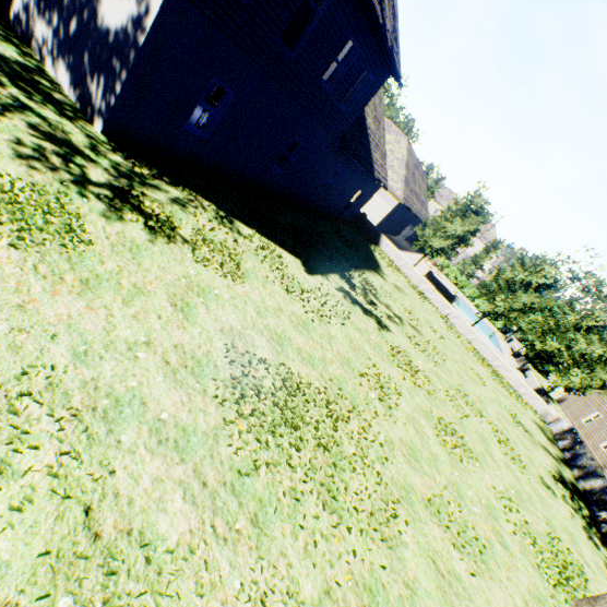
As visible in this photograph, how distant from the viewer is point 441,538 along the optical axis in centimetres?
650

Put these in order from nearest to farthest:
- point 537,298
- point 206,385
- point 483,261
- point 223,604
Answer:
point 223,604 < point 206,385 < point 537,298 < point 483,261

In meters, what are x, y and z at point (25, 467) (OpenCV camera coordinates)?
(-2.48, 1.47, 3.04)

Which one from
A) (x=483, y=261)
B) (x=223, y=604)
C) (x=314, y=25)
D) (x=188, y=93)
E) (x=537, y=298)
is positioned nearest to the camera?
(x=223, y=604)

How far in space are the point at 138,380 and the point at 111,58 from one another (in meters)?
7.87

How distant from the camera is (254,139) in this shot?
12513 mm

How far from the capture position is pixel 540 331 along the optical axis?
34.0 meters

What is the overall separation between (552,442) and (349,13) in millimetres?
24086

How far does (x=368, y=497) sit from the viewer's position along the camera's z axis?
5.88 metres

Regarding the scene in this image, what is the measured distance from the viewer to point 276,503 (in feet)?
14.9

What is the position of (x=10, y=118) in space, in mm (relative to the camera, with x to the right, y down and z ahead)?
(-5435, -3413, 6571)

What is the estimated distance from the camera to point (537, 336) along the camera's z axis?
34463mm

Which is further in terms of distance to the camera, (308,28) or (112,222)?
(308,28)

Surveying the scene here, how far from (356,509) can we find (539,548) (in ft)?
24.4

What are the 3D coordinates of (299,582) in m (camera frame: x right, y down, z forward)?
(-0.05, 3.31, 4.00)

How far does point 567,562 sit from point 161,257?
13.3 m

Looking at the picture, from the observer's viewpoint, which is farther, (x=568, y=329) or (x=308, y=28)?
(x=568, y=329)

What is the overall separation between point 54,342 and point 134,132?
23.7 feet

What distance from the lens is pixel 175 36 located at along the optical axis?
810 centimetres

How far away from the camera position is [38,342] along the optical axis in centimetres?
393

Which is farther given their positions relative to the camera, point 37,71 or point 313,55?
point 313,55

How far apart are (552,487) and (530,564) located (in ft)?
25.6

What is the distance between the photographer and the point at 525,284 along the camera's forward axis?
25774 millimetres
